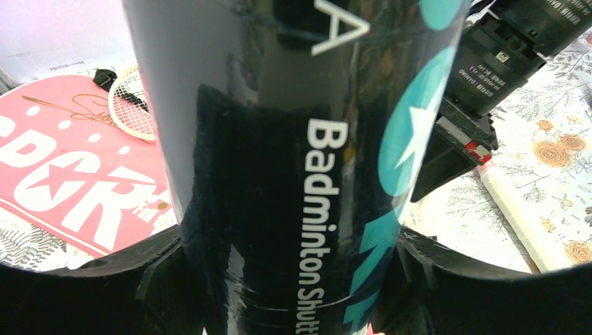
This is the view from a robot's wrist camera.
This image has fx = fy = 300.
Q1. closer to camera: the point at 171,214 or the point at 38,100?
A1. point at 171,214

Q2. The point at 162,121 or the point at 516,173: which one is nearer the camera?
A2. point at 162,121

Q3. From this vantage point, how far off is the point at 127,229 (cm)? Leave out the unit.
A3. 34.3

